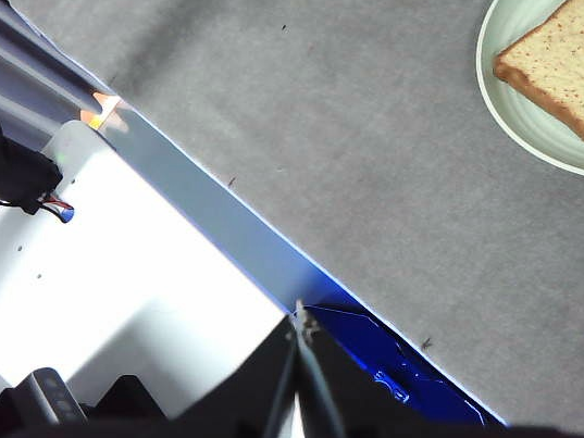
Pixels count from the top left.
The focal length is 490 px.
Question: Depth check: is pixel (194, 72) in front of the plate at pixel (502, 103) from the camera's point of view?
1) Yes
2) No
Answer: 2) No

